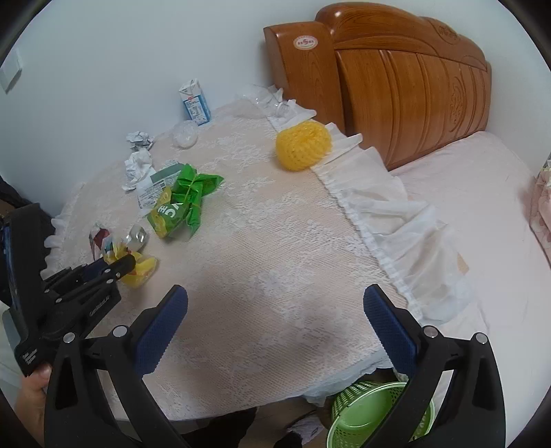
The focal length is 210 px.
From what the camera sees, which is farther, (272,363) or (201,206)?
(201,206)

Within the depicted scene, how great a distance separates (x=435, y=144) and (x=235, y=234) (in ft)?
2.96

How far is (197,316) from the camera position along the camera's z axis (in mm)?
199

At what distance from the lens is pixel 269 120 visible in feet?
1.28

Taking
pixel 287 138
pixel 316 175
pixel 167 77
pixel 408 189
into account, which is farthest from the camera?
pixel 408 189

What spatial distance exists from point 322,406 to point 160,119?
3.240 feet

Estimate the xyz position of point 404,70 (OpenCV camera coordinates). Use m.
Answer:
(0.378, -0.453, 0.402)

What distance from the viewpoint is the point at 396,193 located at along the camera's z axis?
0.22 m

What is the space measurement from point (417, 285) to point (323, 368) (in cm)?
11.7

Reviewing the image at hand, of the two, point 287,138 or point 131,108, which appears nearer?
point 287,138

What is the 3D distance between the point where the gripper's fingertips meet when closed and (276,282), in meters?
0.08

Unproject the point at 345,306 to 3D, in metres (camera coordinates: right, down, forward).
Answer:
(0.065, 0.073, 0.179)

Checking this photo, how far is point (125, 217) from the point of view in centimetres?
31.2

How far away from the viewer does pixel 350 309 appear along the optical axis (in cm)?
17.7

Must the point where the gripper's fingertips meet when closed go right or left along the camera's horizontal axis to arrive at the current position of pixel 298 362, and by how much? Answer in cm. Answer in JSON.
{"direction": "right", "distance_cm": 2.0}

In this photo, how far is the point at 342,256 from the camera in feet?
0.68

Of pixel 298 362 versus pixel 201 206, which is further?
pixel 201 206

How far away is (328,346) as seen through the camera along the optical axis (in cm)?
16.2

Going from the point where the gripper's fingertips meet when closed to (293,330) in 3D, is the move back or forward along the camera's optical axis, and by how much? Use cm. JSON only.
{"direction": "forward", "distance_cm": 4.7}

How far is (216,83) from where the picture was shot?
1.390 ft

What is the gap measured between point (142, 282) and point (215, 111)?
439 mm

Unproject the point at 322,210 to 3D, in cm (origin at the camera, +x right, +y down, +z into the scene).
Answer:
(5.6, -2.0, 24.4)

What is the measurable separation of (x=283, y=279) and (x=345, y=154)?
0.630 ft

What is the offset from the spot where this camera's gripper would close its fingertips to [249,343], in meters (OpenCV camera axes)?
(-0.025, 0.071, 0.047)

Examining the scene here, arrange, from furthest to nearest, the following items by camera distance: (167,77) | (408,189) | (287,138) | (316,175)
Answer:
1. (408,189)
2. (167,77)
3. (316,175)
4. (287,138)

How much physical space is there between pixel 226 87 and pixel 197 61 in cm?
10.8

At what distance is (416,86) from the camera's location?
436mm
